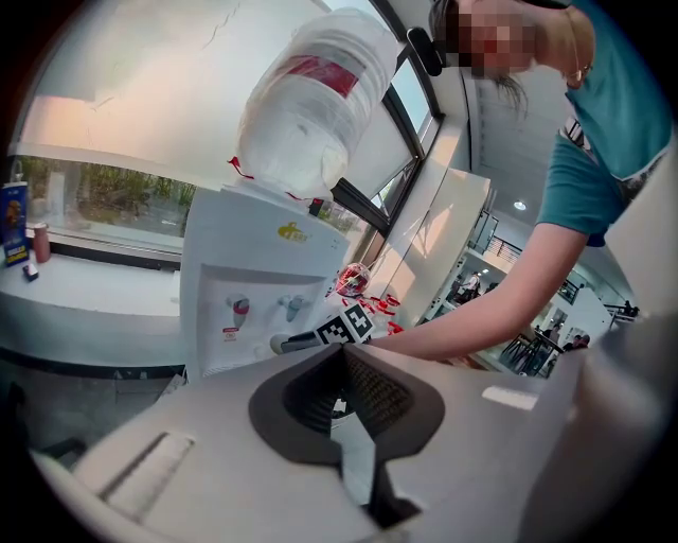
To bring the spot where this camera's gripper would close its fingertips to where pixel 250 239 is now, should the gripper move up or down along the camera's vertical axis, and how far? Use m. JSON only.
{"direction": "up", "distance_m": 0.095}

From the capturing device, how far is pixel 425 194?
4.412 ft

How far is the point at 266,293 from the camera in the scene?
0.985ft

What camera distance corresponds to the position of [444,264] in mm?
1196

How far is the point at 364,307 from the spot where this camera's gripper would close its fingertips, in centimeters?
88.3

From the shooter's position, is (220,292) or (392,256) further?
(392,256)

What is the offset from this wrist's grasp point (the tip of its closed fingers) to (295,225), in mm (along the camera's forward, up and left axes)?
(128, 122, 79)

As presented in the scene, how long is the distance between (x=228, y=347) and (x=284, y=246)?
0.875ft

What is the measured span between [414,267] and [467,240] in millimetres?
512

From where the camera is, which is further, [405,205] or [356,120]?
[405,205]

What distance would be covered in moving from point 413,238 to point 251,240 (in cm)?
144.7

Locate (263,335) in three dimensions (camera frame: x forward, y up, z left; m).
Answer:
(0.346, -0.159, 0.185)

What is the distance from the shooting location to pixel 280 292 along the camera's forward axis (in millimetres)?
322

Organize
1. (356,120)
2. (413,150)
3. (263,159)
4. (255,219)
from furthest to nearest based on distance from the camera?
(413,150)
(356,120)
(263,159)
(255,219)

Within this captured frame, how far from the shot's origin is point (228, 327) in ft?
0.898

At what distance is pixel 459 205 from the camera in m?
1.147

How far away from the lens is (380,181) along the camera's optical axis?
134.1 cm

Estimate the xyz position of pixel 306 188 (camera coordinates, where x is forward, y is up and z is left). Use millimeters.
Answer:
(255, 139, 58)

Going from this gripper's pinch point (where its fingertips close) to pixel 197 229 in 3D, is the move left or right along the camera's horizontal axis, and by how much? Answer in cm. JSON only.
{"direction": "left", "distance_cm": 17.9}

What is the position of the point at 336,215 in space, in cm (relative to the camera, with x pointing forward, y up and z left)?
(155.9, 53.7, 4.4)

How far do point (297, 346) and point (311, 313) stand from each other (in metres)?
0.095

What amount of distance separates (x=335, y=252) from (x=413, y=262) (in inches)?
48.55

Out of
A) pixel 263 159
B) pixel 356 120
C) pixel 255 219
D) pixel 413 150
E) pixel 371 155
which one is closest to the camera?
pixel 255 219

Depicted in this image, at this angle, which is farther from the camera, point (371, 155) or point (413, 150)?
point (413, 150)

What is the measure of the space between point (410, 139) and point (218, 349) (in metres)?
1.797

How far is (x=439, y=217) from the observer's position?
1.255m

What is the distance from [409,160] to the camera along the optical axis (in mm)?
1380
